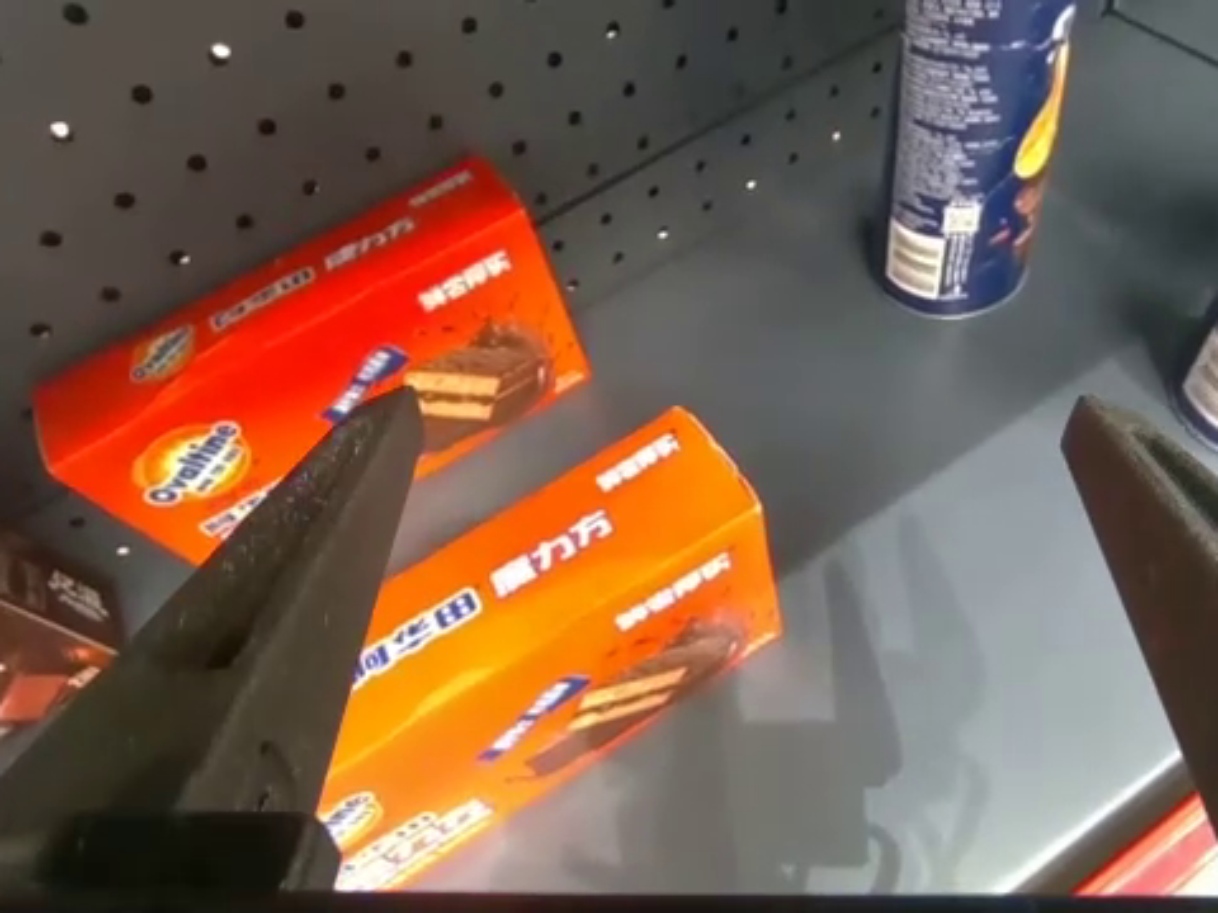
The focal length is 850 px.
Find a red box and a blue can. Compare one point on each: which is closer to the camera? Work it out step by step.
Red box: pixel (414, 303), depth ≈ 29.5 cm
Blue can: pixel (985, 46), depth ≈ 25.4 cm
Comparison: 25.4 < 29.5
Closer to the camera: blue can
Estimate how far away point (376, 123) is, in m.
0.288
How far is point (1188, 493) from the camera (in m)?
0.104
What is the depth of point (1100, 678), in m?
0.276
